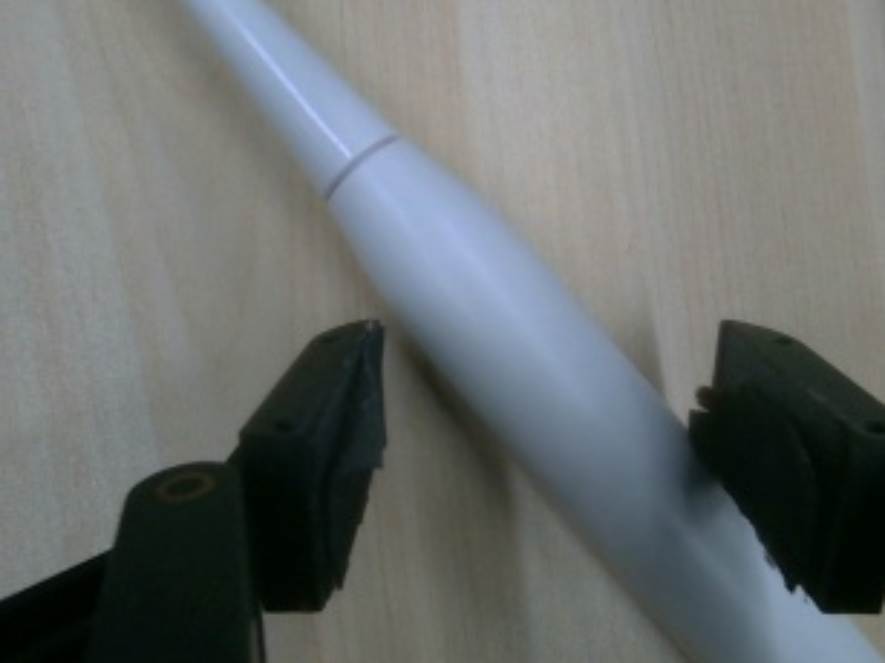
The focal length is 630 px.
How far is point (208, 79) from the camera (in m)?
0.108
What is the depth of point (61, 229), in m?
0.105
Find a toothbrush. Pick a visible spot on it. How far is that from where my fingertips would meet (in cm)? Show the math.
Where the fingertips would meet: pixel (538, 359), depth ≈ 11.2 cm
Toothbrush: pixel (577, 416), depth ≈ 8.4 cm
Forward = object depth − fingertip depth = 8.4 − 11.2 = -2.8 cm
Right of the fingertips ≈ 0.3 cm
Down from the fingertips ≈ 0.6 cm
Straight-line distance = √(forward² + right² + down²) = √((-2.8)² + 0.3² + 0.6²) = 2.9 cm
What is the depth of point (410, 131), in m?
0.113
